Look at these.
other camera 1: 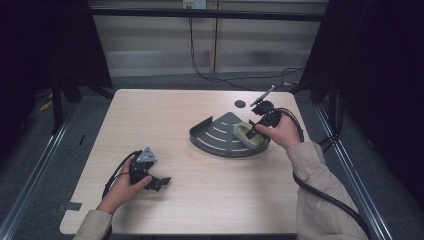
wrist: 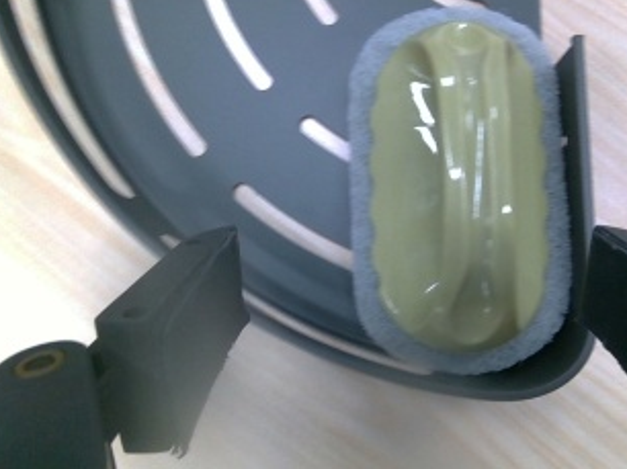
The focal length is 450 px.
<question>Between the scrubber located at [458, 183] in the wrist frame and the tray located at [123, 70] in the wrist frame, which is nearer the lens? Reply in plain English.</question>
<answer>Of the tray located at [123, 70] in the wrist frame and the scrubber located at [458, 183] in the wrist frame, the one in front from the camera's view is the scrubber.</answer>
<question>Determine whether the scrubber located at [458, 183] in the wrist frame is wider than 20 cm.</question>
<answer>No</answer>
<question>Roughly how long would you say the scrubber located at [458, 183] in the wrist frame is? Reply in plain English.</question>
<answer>In real life, the scrubber located at [458, 183] in the wrist frame is about 13.6 cm long.</answer>
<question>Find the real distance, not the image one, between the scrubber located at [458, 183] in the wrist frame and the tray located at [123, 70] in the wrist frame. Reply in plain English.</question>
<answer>The straight-line distance between the scrubber located at [458, 183] in the wrist frame and the tray located at [123, 70] in the wrist frame is 15.8 cm.</answer>
